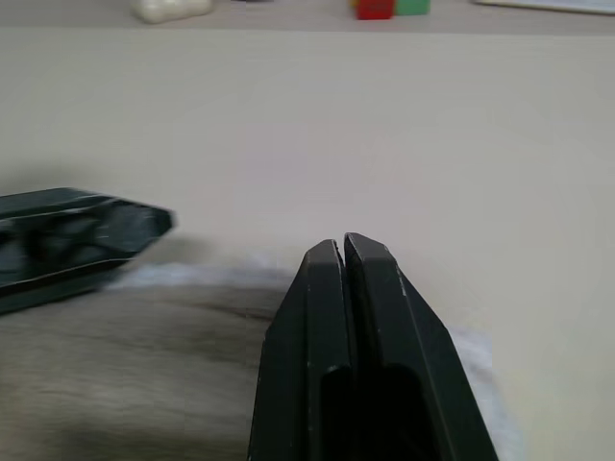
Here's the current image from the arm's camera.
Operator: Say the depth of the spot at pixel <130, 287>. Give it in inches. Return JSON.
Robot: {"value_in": 4.5}
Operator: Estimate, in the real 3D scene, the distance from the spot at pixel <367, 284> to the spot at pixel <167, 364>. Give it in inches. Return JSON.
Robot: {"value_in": 2.1}
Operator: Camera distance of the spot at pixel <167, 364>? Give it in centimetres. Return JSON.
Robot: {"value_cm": 8.9}
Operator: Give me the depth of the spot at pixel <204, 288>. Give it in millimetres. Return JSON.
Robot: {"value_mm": 112}
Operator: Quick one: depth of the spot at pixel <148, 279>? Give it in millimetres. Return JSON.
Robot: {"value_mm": 118}
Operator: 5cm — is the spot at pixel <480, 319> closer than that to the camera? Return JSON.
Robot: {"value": false}
